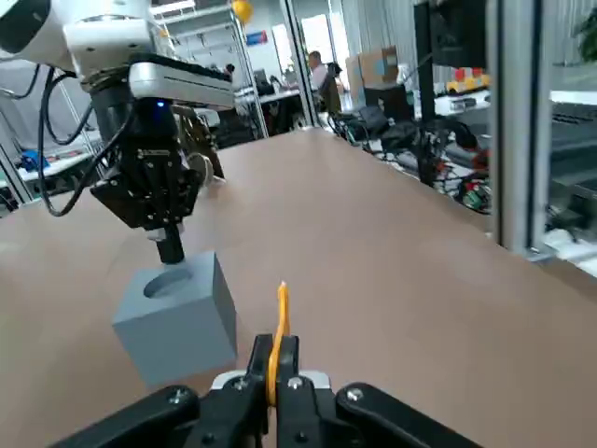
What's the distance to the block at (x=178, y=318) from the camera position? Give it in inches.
Roughly 12.3 in.
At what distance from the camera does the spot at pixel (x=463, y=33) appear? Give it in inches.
Roughly 36.9 in.
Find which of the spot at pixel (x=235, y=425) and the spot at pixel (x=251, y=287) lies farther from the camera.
The spot at pixel (x=251, y=287).
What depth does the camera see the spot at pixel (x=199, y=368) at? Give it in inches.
Roughly 13.4 in.
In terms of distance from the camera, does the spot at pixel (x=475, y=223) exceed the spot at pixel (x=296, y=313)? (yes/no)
Yes.
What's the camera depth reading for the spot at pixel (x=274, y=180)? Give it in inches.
Roughly 34.4 in.
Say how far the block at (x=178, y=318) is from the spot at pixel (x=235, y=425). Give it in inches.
Roughly 9.8 in.
